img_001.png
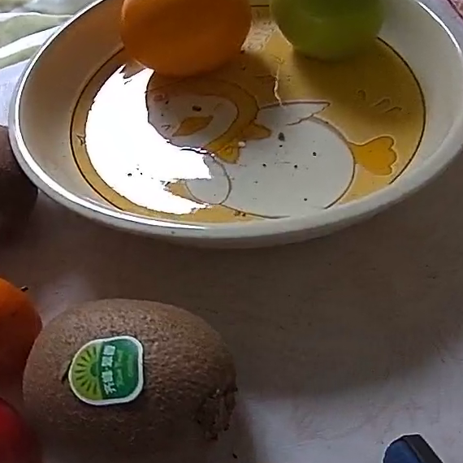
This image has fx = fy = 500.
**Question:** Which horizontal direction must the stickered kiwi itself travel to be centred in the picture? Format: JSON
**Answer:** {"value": "right"}

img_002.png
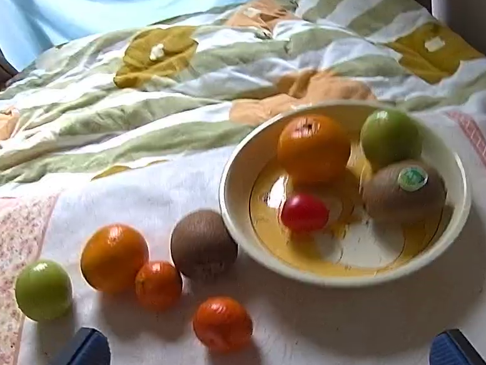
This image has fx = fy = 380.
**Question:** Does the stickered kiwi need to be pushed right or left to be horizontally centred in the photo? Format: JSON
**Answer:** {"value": "left"}

